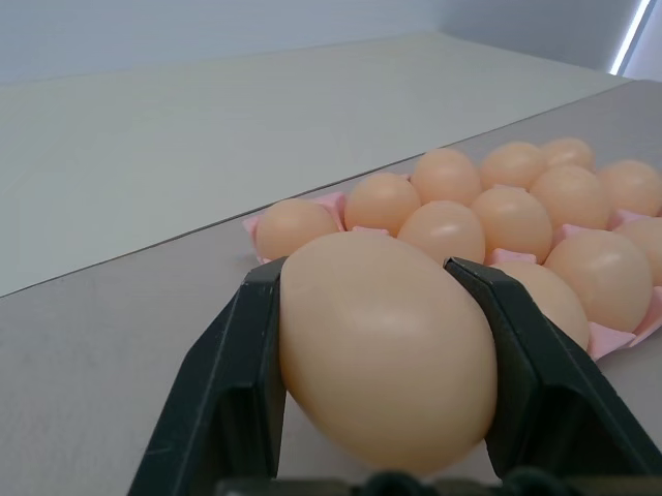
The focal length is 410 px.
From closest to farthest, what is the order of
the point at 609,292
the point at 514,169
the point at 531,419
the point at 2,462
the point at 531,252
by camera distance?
the point at 531,419 < the point at 2,462 < the point at 609,292 < the point at 531,252 < the point at 514,169

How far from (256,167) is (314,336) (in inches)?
9.88

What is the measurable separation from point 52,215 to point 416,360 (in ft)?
0.85

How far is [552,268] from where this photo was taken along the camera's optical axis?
164 mm

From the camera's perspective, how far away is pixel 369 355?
0.07m

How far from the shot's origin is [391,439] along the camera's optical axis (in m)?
0.07

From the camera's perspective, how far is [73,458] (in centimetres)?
13.1

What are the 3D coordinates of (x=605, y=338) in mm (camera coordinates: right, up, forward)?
(98, -32, 143)

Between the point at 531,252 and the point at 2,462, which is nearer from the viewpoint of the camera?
the point at 2,462

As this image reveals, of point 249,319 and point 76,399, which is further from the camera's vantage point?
point 76,399

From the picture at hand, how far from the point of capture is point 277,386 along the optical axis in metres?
0.07

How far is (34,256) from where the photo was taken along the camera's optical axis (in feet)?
0.70

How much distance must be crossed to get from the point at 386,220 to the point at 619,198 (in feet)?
0.46

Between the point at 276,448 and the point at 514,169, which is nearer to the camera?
the point at 276,448

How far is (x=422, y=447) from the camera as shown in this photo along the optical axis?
6.6cm

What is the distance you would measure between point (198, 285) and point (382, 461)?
0.502 feet

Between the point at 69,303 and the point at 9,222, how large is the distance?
0.09 metres

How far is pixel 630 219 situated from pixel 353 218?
0.14 meters

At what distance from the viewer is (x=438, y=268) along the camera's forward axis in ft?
0.28

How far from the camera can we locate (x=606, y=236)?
0.17 meters

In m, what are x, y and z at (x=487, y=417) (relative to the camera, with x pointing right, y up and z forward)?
(0.027, -0.029, 0.069)

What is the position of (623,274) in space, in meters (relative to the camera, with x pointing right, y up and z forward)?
(0.112, -0.010, 0.153)

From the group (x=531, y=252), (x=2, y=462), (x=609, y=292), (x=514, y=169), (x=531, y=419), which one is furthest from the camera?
(x=514, y=169)
